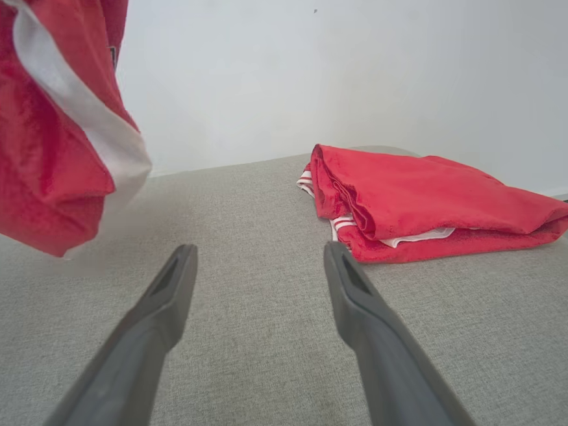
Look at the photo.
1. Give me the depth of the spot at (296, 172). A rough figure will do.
44 cm or so.
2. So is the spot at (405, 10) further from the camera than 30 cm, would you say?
Yes.
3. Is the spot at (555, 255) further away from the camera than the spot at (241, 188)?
No.
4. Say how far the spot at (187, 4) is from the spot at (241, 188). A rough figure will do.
approx 36 cm
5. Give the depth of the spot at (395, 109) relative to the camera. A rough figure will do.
It's 70 cm away.
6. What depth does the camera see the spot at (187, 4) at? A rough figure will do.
Somewhere near 55 cm.
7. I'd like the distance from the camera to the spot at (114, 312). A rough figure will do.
Its depth is about 22 cm.
